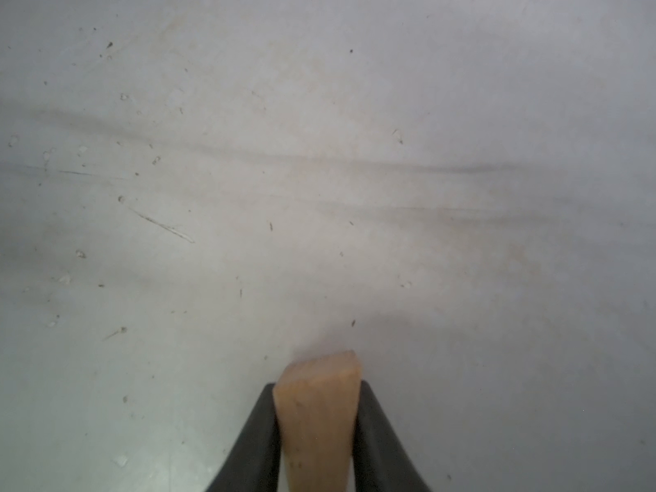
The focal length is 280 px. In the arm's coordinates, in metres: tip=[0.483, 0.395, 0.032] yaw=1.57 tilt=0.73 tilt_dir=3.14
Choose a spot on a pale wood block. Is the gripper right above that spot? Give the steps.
Pale wood block: pixel (317, 388)
Where the gripper would land: (315, 399)
Offset right in the picture ≈ 0.001 m
Offset up in the picture ≈ 0.006 m
Picture right, in the arm's axes = (cos(yaw), sin(yaw)) = (cos(1.57), sin(1.57)) = (0.001, 1.000)
Picture up, in the arm's axes = (-sin(yaw), cos(yaw)) = (-1.000, 0.001)
Move = offset right * picture right + offset up * picture up = 0.001 * (0.001, 1.000) + 0.006 * (-1.000, 0.001) = (-0.006, 0.001) m
New position = tip + move = (0.483, 0.395) + (-0.006, 0.001) = (0.477, 0.396) m
Distance to move = sqrt((-0.006)^2 + 0.001^2) = 0.006 m
Lined up (within 0.02 m)? 0.006 < 0.02, so yes
